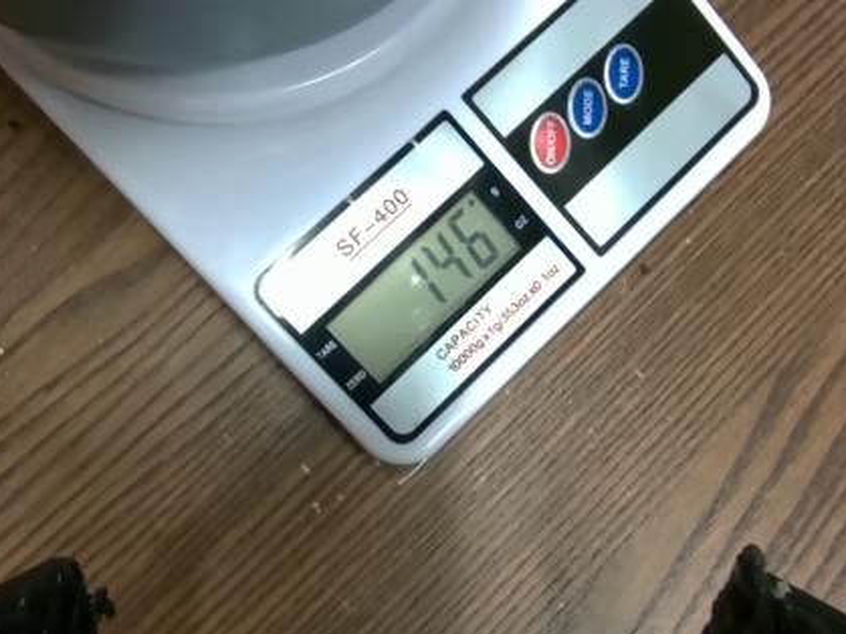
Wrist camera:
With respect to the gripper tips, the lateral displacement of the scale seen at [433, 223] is 5 millimetres right.
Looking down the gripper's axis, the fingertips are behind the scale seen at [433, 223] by 95 millimetres.
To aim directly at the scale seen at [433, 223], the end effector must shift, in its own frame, up.
